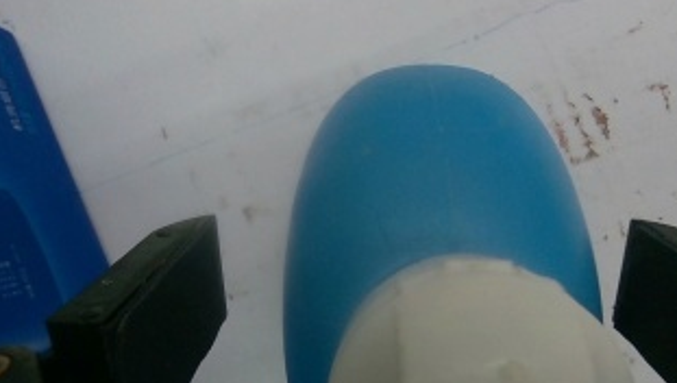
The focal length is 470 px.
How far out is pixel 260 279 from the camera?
239 mm

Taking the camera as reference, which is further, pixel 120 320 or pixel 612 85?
pixel 612 85

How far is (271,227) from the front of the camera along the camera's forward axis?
23.9 centimetres

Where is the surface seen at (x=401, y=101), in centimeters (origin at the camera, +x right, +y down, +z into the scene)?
(1.1, -1.5, 7.9)

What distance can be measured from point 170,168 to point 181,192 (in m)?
0.013

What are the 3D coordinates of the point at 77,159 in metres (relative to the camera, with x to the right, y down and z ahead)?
(-0.131, -0.016, 0.247)

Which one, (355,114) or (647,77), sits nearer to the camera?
(355,114)

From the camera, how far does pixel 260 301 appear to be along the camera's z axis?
239 mm

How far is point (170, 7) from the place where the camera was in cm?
24.4

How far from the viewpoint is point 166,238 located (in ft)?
0.283

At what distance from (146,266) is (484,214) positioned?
0.052 meters

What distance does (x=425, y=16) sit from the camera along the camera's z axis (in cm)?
23.3

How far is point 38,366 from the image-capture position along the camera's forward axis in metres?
0.060

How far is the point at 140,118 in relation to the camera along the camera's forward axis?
24.5 cm

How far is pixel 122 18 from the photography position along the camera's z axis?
9.67 inches

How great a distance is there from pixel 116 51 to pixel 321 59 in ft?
0.337

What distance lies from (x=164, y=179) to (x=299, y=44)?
0.095m

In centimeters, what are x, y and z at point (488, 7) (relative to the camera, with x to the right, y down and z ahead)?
(7.4, -9.1, 23.1)

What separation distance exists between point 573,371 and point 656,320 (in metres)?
0.054

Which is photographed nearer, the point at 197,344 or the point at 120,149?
the point at 197,344

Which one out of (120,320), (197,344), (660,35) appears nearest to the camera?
(120,320)

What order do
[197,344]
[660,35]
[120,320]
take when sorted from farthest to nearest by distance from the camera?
[660,35], [197,344], [120,320]

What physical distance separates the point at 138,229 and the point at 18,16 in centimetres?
12.3
